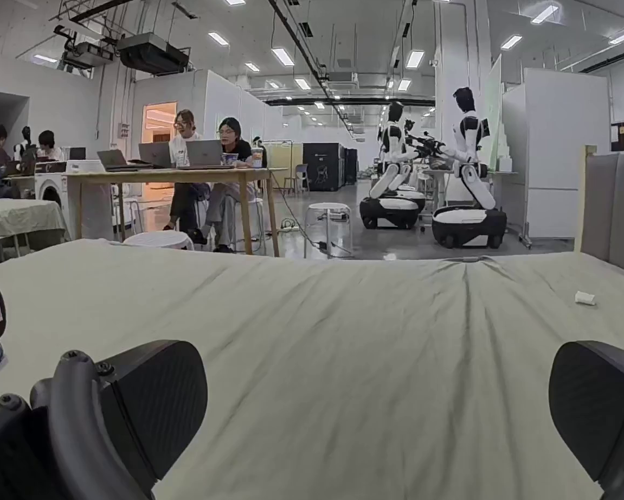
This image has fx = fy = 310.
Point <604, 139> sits 191.6 centimetres from the camera.
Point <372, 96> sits 781.5 centimetres from the camera.
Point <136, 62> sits 540.9 centimetres from the camera.
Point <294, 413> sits 35.1 centimetres from the camera.
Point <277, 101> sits 830.8 centimetres from the camera.
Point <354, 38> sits 741.6 centimetres from the camera.
